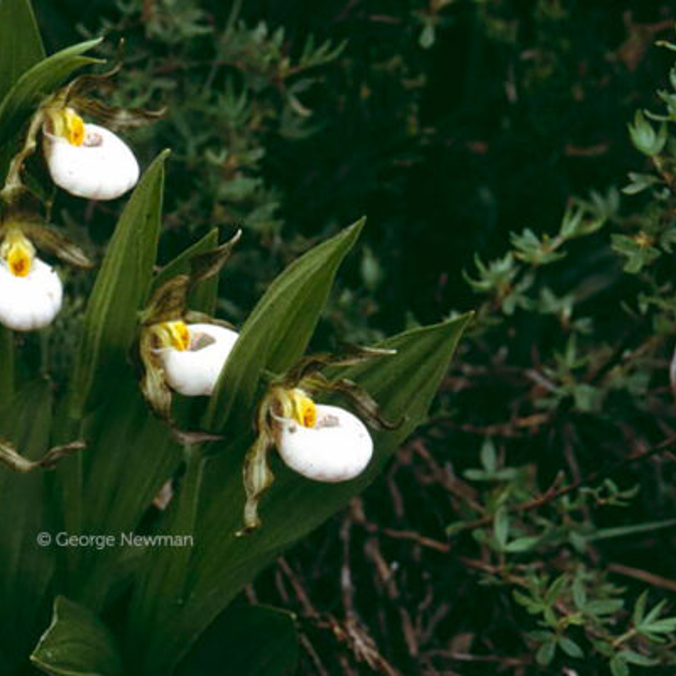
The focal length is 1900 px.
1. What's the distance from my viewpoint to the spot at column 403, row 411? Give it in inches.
16.4
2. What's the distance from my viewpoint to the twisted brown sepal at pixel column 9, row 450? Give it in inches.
15.8
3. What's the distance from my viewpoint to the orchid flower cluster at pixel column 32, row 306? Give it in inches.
15.5
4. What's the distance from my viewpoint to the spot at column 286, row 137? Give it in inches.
21.1
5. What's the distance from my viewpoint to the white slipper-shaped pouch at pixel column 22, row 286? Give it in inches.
15.6
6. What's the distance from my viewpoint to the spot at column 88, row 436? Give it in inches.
17.0
